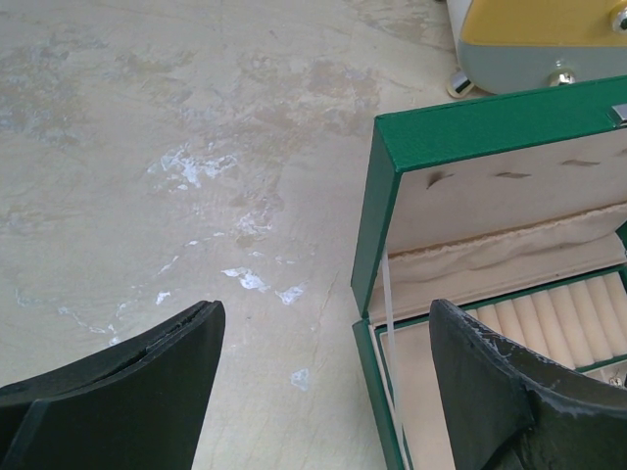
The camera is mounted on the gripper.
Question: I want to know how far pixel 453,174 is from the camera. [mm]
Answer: 200 millimeters.

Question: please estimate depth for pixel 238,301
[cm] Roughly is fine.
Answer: 36 centimeters.

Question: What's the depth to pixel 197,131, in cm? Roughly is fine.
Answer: 40 centimeters.

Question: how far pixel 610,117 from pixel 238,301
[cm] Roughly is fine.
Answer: 29 centimeters.

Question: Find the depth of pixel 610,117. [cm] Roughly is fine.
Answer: 16 centimeters.

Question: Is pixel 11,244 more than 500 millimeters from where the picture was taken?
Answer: No.

